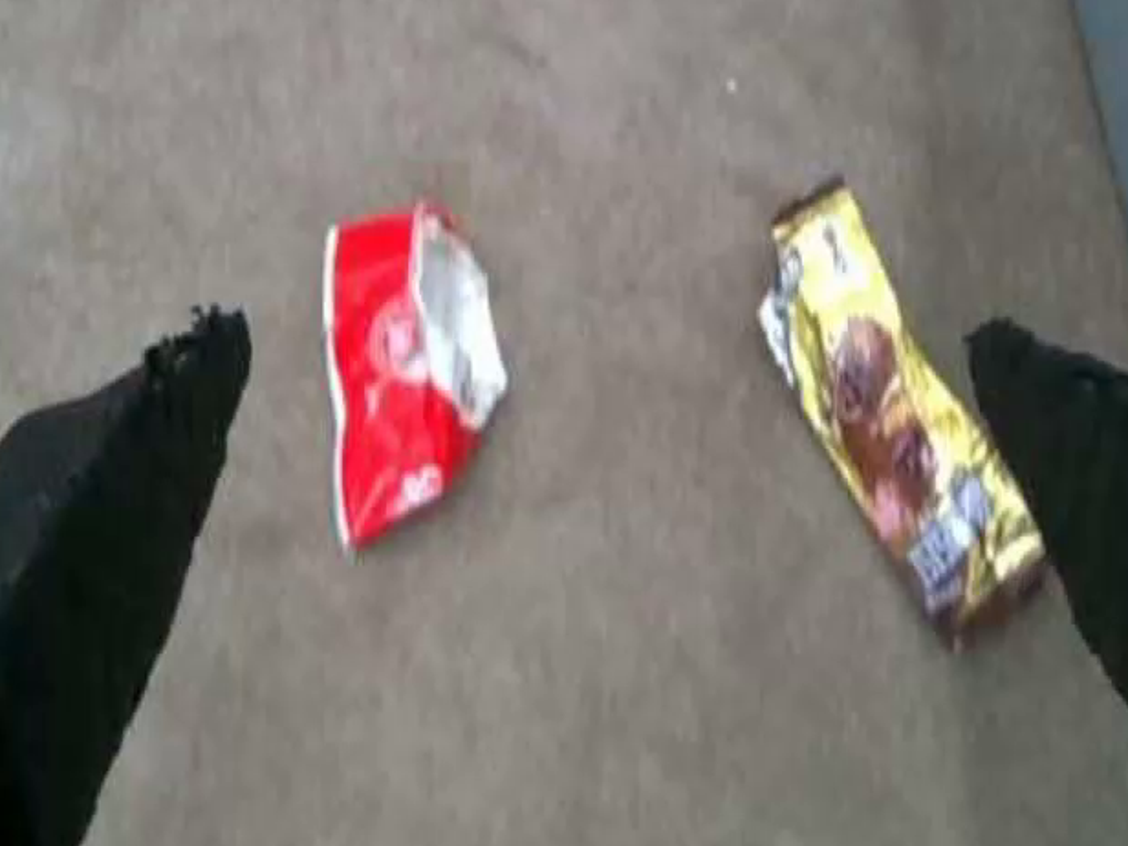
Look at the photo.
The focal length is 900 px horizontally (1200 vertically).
The yellow-brown wrapper at (907, 420) has a width of 0.073 m.
The camera is separated from the yellow-brown wrapper at (907, 420) by 0.487 m.
